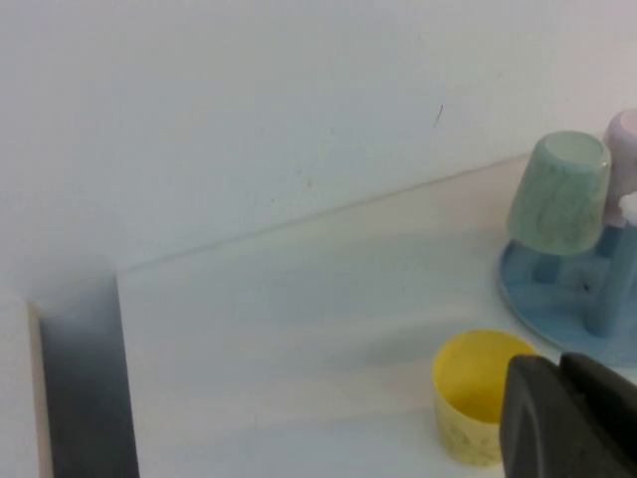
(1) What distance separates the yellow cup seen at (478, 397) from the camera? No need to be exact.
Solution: 19 in
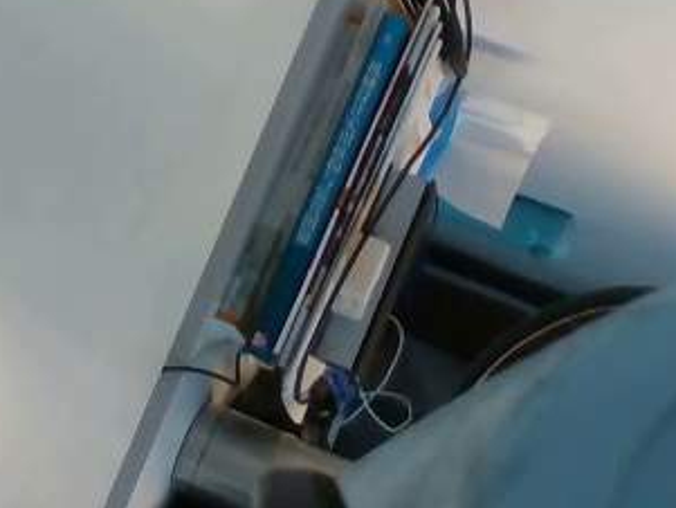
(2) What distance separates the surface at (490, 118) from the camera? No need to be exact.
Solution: 31 in
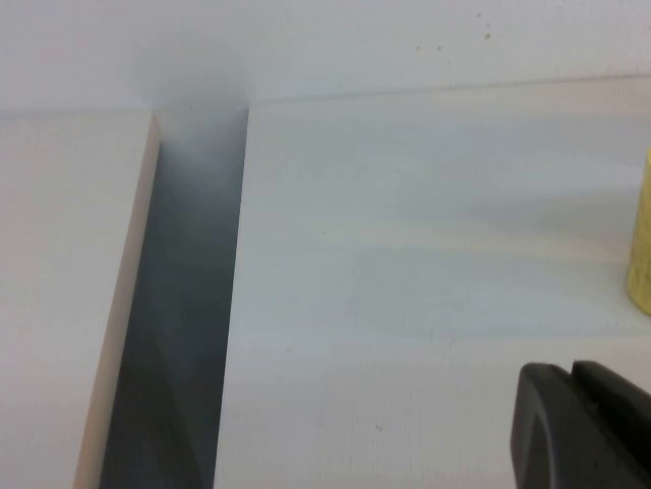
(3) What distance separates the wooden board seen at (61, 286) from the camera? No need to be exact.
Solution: 16 in
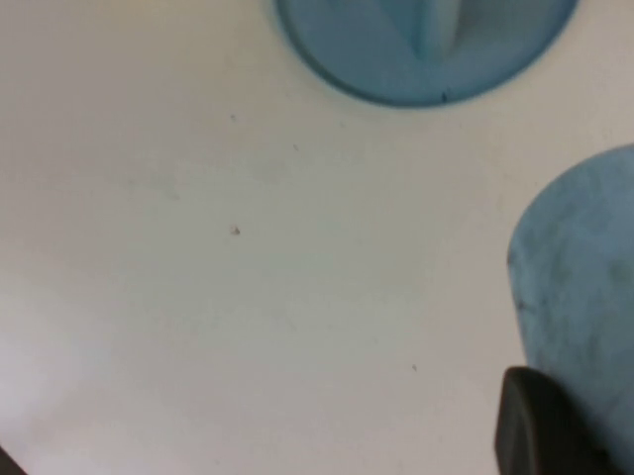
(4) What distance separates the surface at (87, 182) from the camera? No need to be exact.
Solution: 16 in
